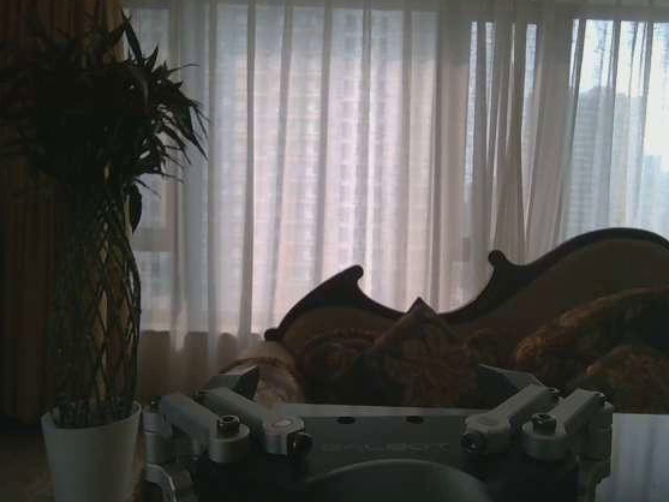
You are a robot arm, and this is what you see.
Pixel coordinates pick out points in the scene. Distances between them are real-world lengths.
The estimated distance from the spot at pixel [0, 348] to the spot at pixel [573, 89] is 315 centimeters.
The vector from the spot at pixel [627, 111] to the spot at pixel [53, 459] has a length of 301 centimeters.
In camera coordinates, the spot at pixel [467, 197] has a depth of 244 centimeters.
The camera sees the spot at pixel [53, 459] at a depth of 163 centimeters.
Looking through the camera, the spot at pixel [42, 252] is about 227 centimeters away.
